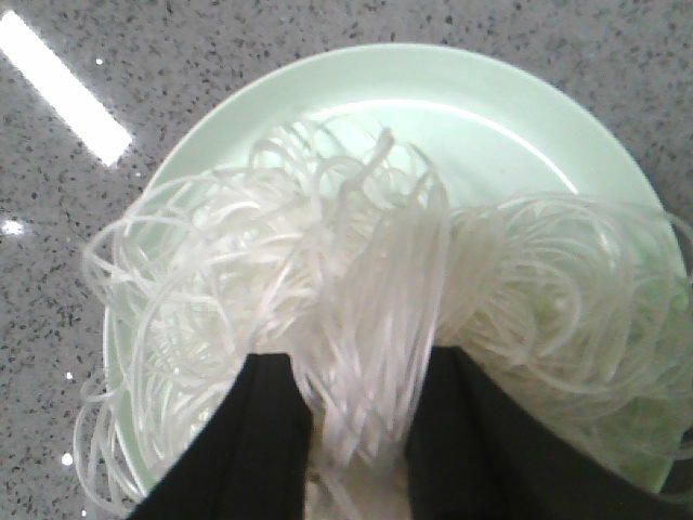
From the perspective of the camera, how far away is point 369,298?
108 mm

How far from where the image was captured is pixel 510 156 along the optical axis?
180mm

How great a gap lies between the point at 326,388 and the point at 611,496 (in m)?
0.05

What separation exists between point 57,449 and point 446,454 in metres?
0.18

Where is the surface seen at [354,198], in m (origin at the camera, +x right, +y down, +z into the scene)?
(0.003, -0.013, 0.140)

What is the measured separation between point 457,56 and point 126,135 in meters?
0.14

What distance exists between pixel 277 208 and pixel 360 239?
0.04 metres

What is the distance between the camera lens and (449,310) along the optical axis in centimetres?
12.9

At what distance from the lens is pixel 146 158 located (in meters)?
0.22

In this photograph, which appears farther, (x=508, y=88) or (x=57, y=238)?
(x=57, y=238)

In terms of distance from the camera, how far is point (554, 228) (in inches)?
6.58

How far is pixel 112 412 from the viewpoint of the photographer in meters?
0.19

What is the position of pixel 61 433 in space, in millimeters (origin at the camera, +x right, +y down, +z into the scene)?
(-110, 73, 209)

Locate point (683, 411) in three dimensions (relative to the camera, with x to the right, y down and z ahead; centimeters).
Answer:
(9.9, 4.7, 15.6)

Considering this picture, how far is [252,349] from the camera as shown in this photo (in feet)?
0.44

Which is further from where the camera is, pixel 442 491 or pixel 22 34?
pixel 22 34

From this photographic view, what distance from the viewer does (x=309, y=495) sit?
103 millimetres

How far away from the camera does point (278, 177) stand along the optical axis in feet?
0.56

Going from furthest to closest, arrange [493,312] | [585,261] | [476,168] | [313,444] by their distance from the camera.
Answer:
[476,168], [585,261], [493,312], [313,444]

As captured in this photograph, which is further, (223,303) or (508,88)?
(508,88)

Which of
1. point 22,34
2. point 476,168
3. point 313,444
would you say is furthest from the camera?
point 22,34

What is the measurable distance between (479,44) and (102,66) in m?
0.16

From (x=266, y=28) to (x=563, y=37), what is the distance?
0.11 meters
